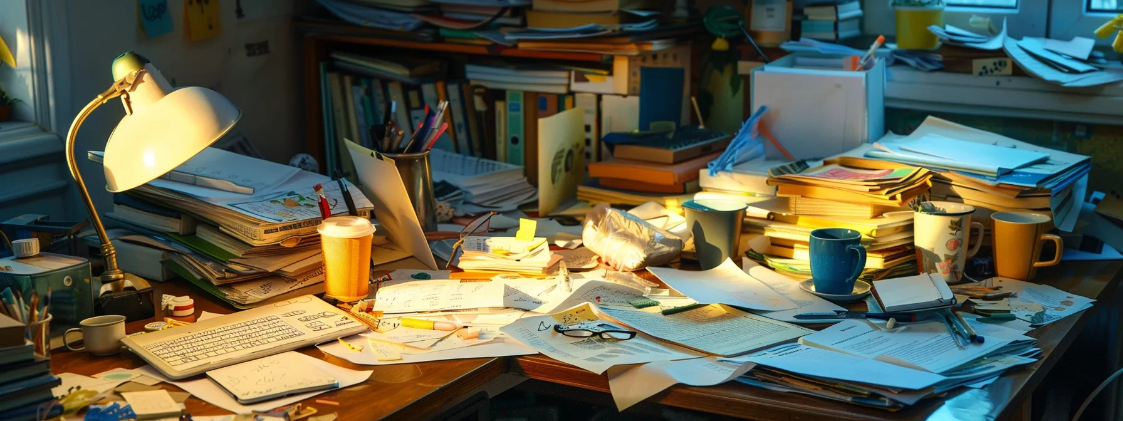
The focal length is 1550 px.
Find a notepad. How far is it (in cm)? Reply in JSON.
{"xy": [272, 378], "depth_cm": 205.1}
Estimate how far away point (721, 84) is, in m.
3.255
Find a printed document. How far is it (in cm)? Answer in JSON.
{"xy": [903, 344], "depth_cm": 215.4}
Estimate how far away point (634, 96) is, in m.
3.052
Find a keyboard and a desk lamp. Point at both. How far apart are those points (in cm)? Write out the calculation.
Keyboard: at (242, 336), depth ≈ 218.8 cm
Desk lamp: at (147, 137), depth ≈ 219.9 cm
Difference across the image ≈ 31.4 cm
Depth difference = 219.9 - 218.8 = 1.1 cm
Straight-line distance = sqrt(difference across the image^2 + depth difference^2) = sqrt(31.4^2 + 1.1^2) = 31.4 cm
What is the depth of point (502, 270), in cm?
251.5
